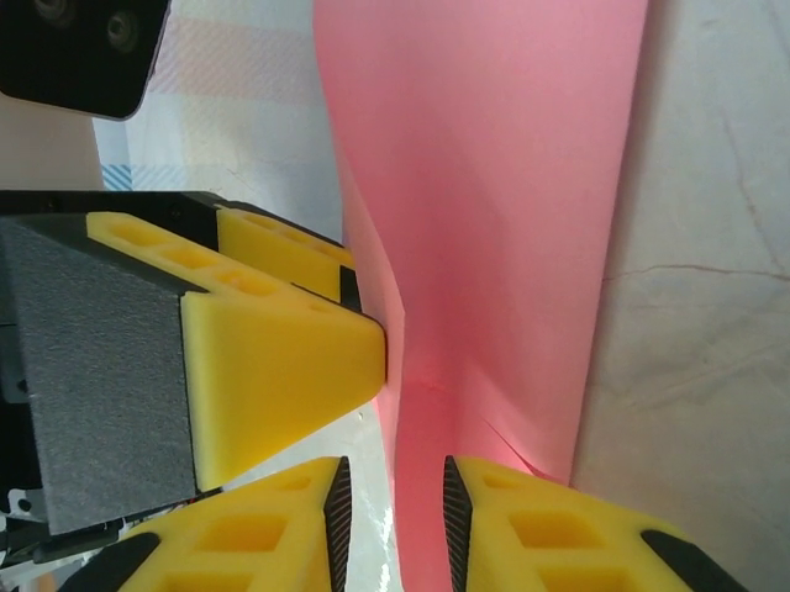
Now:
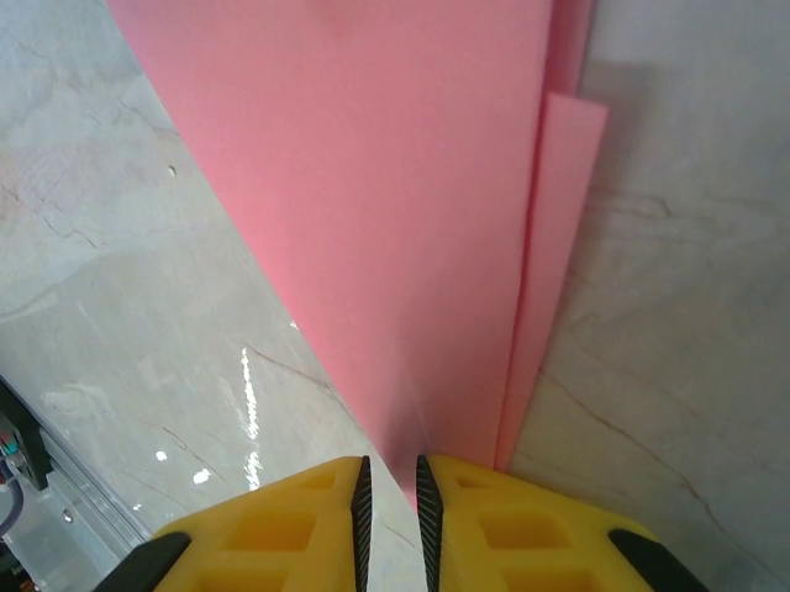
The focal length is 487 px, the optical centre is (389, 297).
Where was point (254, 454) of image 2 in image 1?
out of view
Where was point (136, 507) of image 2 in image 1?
out of view
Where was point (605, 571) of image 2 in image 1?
on the gripper
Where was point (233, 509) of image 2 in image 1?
on the gripper
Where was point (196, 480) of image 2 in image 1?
out of view
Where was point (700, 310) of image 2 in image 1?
out of view
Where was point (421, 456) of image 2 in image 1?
on the gripper
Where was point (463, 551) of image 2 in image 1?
on the gripper
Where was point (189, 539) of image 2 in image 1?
on the gripper
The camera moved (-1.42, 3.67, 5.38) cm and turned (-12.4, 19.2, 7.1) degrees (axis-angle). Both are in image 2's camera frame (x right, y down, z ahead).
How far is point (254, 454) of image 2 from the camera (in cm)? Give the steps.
Match in image 1: out of view, so can't triangulate
Estimated depth ≈ 13.4 cm
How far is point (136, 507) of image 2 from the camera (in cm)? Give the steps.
Match in image 1: out of view, so can't triangulate
Estimated depth ≈ 22.9 cm
